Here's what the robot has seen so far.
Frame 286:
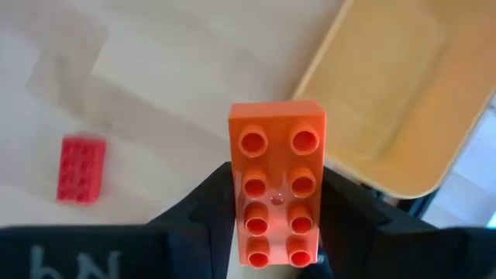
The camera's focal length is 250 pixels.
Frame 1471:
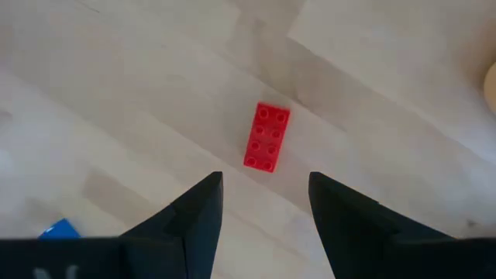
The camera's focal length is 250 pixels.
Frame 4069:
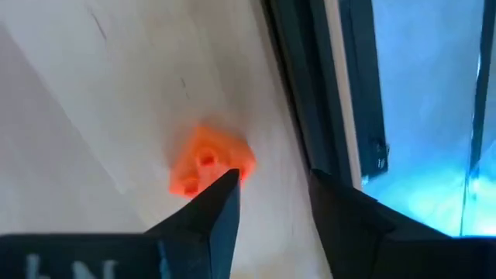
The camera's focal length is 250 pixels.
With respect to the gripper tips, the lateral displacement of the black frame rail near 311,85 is 2.2 cm to the right.
